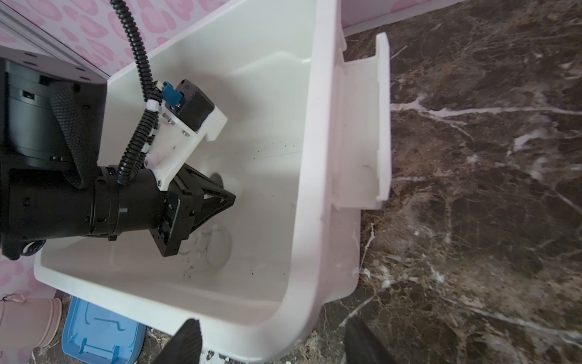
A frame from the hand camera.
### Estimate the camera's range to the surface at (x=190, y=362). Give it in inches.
3.1

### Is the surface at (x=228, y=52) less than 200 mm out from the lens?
no

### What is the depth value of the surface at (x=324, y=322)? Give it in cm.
25.4

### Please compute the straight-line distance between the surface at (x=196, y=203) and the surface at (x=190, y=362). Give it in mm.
173

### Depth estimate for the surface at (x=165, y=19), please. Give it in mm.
457

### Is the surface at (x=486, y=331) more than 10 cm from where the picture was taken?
yes

